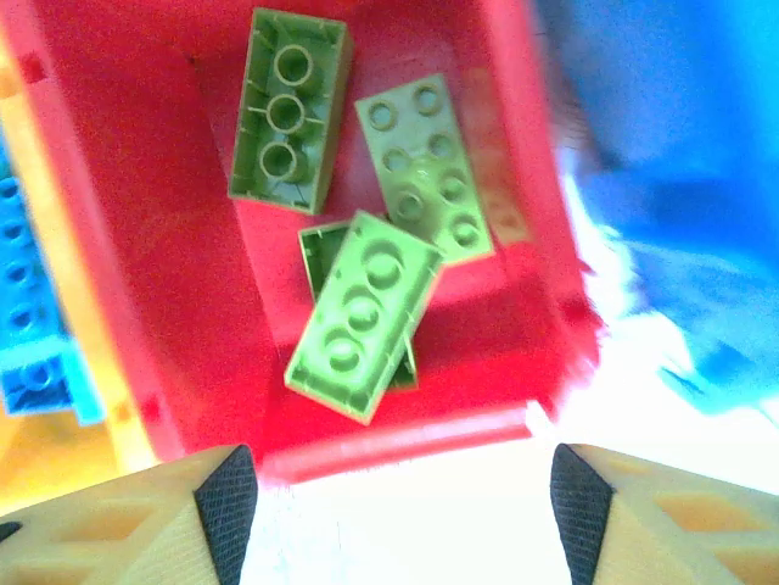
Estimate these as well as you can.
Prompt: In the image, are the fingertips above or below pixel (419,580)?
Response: above

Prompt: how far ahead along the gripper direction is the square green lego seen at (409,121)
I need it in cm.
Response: 10.1 centimeters

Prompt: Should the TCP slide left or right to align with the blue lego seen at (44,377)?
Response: left

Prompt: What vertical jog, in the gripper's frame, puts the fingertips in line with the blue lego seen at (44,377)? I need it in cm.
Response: 4.0 centimeters down

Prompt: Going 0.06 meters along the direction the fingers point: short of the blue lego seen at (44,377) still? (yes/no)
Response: yes

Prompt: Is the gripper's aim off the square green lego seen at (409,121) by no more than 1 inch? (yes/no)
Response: no

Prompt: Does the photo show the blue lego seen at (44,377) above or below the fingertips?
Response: above

